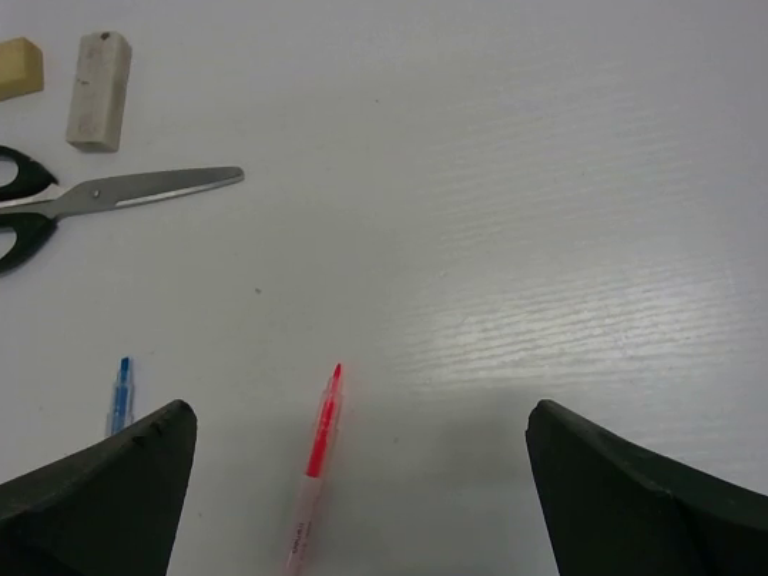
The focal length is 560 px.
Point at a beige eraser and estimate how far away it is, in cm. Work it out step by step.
Location: (106, 54)
Edge pixels: (90, 150), (109, 31)
Apparent span = √((109 - 90)² + (150 - 31)²) = 121 px
Real span ≈ 5.7 cm
Depth = focal length × real span / apparent span = 560 × 5.7 / 121 = 26.4 cm
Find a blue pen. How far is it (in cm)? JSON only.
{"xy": [121, 411], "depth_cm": 24.3}
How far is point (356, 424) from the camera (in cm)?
22.4
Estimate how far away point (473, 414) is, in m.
0.21
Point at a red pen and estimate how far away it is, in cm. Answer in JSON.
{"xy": [311, 482], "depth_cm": 22.2}
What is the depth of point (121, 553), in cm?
10.3
